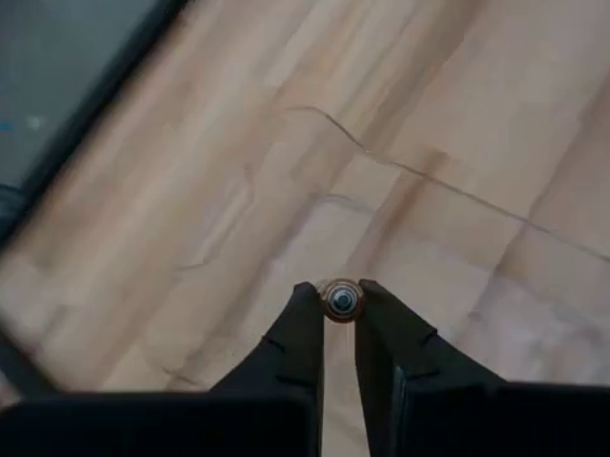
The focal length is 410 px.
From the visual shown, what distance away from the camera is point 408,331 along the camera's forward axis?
0.076 meters

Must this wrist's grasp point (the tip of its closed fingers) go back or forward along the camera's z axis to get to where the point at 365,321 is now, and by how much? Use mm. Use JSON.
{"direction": "back", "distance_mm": 29}

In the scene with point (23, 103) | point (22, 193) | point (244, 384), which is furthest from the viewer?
point (23, 103)

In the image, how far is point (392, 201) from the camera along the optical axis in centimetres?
32.2

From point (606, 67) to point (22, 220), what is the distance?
0.524 metres

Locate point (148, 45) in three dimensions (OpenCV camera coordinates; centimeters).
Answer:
(-16.4, -19.2, 42.3)

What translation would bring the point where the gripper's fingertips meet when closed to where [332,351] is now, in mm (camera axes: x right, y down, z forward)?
(14, 69, 189)

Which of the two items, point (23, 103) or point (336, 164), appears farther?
point (23, 103)

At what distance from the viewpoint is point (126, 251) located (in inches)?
14.27

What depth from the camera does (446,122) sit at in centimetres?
33.1

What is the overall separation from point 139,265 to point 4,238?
0.509 feet

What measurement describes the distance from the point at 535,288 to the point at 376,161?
0.478 ft

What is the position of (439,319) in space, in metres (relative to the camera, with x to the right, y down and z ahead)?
(0.093, 0.064, 0.290)

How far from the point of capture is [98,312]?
351 mm

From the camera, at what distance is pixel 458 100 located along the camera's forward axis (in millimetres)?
334

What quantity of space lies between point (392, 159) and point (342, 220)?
0.208 feet

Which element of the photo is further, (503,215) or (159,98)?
(159,98)

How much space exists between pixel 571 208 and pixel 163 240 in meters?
0.318

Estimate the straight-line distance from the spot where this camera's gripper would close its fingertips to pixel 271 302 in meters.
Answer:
0.216

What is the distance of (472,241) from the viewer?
0.986ft

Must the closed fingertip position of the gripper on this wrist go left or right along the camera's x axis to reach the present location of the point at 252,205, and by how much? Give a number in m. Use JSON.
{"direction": "left", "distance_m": 0.050}

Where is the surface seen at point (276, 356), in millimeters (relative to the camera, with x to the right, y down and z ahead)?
(-5, 21, 67)

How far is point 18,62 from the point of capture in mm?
466

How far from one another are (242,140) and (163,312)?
16.5 centimetres

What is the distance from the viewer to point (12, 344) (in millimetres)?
361

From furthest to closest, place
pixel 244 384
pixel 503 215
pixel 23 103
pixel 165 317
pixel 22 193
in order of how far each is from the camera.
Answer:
pixel 23 103 → pixel 22 193 → pixel 165 317 → pixel 503 215 → pixel 244 384

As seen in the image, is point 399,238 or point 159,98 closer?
point 399,238
